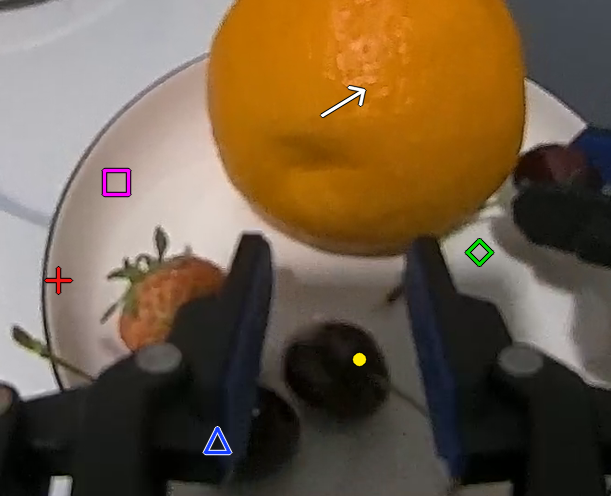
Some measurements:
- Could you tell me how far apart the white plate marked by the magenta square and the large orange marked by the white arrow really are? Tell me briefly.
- Somewhere around 9.0 centimetres.
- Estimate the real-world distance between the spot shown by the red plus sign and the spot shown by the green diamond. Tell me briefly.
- Approximately 13.0 centimetres.
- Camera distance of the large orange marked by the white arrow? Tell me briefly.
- Approximately 11.9 centimetres.
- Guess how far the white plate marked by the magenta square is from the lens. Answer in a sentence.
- The depth is 17.0 centimetres.
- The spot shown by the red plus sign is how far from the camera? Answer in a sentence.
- It's about 14.5 centimetres away.
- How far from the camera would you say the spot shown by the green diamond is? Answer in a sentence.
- That's 18.3 centimetres.
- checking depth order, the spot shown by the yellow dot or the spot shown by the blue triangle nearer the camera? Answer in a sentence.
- The spot shown by the blue triangle is closest.
